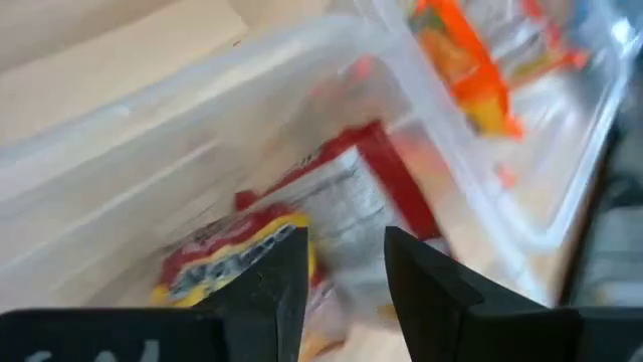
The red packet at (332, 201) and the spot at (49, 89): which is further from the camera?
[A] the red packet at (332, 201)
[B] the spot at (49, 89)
B
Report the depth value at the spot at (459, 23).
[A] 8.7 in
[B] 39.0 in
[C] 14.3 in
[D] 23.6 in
A
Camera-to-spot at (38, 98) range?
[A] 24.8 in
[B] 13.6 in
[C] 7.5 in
C
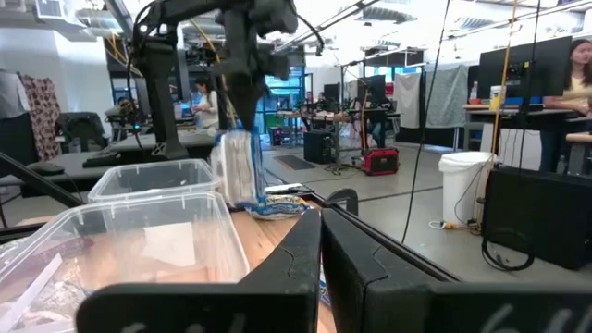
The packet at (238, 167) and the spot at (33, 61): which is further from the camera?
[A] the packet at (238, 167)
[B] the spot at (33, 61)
B
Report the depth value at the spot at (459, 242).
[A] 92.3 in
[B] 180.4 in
A
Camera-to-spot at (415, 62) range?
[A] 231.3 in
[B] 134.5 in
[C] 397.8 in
A
